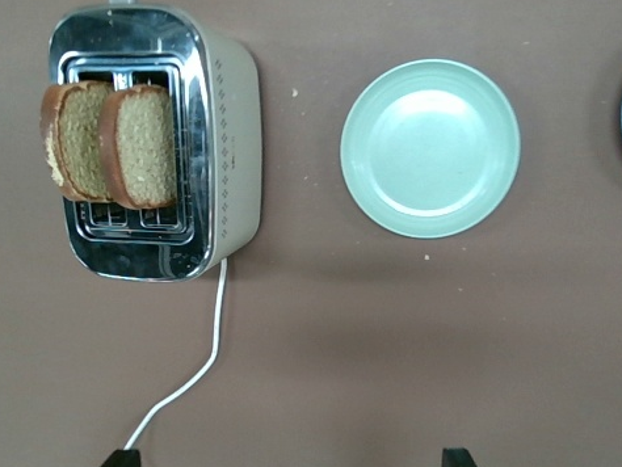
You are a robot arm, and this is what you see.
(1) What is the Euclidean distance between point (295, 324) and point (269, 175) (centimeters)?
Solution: Roughly 20.0 centimeters.
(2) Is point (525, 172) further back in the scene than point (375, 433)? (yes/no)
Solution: no
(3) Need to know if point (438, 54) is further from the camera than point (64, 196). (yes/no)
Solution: yes
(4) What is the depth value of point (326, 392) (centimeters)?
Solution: Estimated at 68.9 centimeters.
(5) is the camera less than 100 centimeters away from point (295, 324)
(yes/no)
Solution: yes
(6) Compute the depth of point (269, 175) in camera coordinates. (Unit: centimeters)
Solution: Looks like 64.7 centimeters.
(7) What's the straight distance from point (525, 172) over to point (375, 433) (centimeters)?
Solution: Roughly 39.6 centimeters in a straight line.
